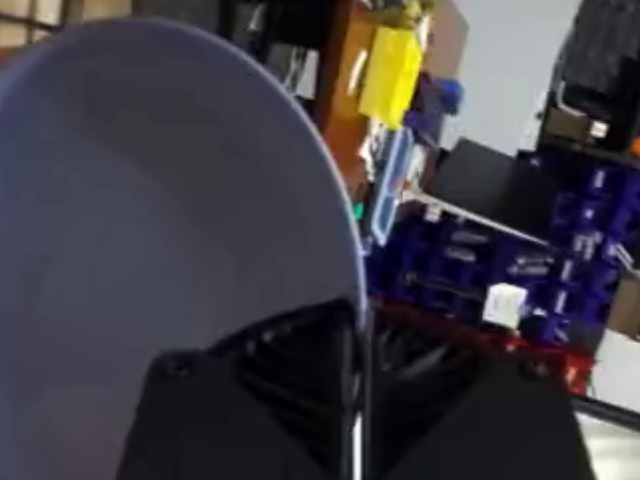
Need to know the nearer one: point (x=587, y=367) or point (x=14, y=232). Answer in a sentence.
Out of point (x=587, y=367) and point (x=14, y=232), closest to the camera is point (x=14, y=232).
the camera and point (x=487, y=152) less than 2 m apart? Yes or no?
no
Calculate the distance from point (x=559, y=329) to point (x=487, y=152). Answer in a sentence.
The distance separating point (x=559, y=329) and point (x=487, y=152) is roughly 1.45 m.
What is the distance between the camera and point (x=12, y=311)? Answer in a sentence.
Measured from the camera, point (x=12, y=311) is 0.23 m away.
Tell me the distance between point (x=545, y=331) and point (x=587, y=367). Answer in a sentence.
The segment joining point (x=545, y=331) and point (x=587, y=367) has a length of 0.35 m.
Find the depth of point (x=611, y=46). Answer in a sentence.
Point (x=611, y=46) lies at roughly 3.44 m from the camera.
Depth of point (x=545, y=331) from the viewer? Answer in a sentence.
Looking through the camera, point (x=545, y=331) is about 3.79 m away.
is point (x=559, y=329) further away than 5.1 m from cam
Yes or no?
no
